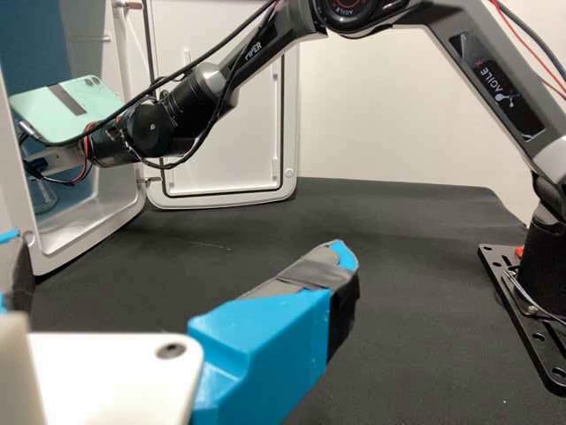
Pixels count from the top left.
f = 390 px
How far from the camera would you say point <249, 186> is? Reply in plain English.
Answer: It's 71.2 cm away.
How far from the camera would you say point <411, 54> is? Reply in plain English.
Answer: It's 74.6 cm away.
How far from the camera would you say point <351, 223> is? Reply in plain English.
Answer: It's 63.6 cm away.
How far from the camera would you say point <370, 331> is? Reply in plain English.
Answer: It's 38.8 cm away.
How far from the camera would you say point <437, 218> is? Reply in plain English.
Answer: It's 65.8 cm away.
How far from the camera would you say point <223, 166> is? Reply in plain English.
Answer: It's 69.2 cm away.
